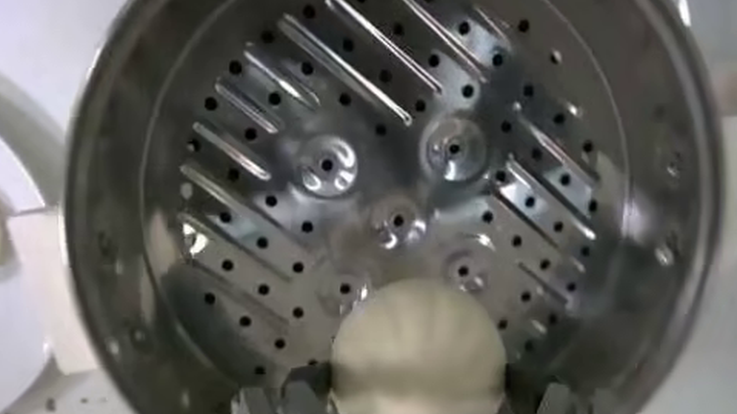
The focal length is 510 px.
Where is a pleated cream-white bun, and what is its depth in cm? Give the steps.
Location: (417, 353)
Opposite edges: (333, 350), (503, 350)
Size in pixels = 503 - 333 = 170 px
Real size ≈ 8.0 cm
Distance from the camera = focal length * real size / size in pixels = 510 * 8.0 / 170 = 24.0 cm
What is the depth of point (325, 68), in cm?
26.4
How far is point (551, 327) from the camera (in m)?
0.316
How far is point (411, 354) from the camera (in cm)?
22.6
